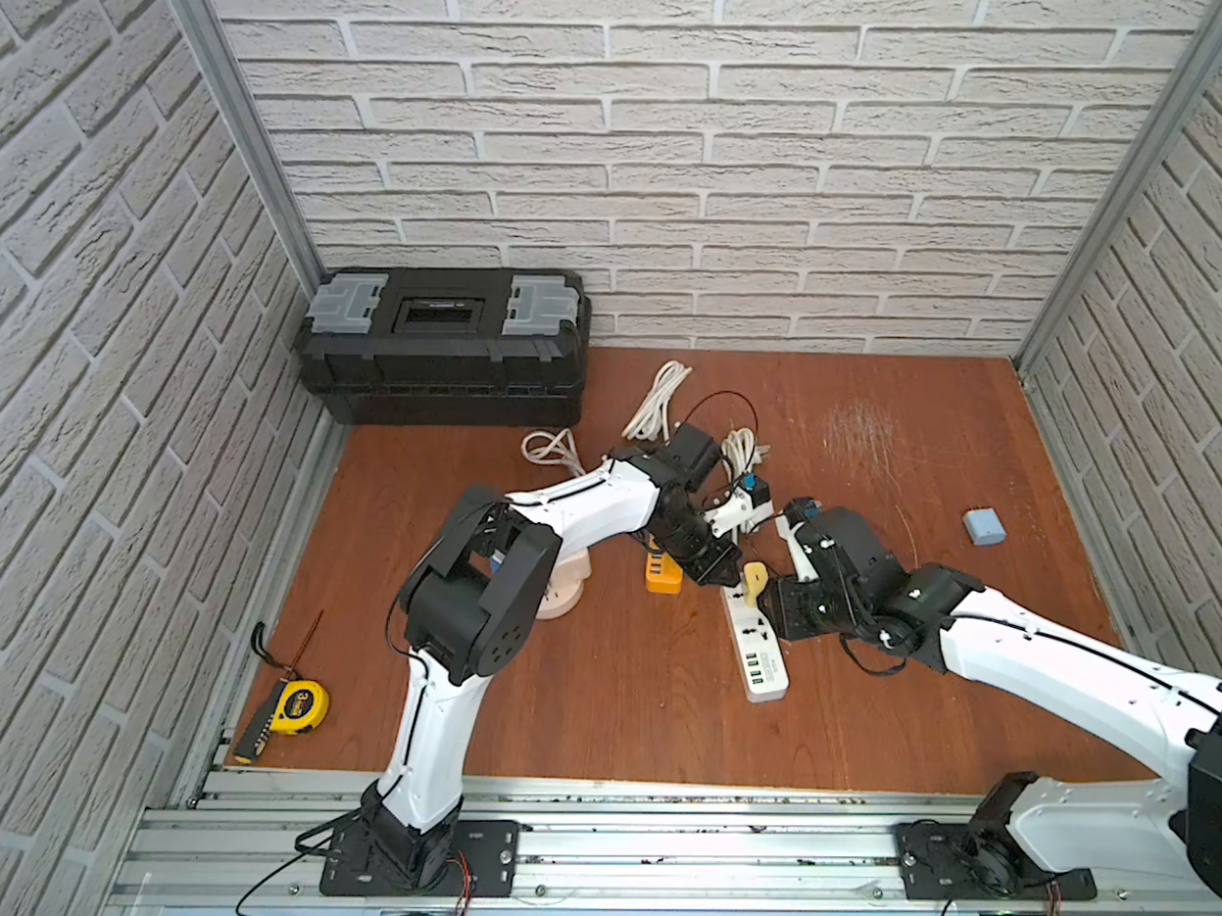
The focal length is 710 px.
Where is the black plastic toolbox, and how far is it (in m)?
(374, 346), 1.005 m
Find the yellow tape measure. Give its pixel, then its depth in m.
(293, 706), 0.836 m
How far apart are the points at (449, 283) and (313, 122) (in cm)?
27.3
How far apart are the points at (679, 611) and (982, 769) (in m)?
0.398
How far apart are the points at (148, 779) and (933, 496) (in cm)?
105.5
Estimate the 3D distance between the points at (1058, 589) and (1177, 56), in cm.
69.1
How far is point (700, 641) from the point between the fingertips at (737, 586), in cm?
8.5
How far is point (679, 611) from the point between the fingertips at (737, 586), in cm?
8.6
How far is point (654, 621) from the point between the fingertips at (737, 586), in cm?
11.9
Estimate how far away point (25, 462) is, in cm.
62.0
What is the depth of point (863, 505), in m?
1.051
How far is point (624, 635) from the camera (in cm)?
92.2
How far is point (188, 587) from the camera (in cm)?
84.8
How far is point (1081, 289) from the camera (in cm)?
110.8
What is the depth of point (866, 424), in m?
1.142
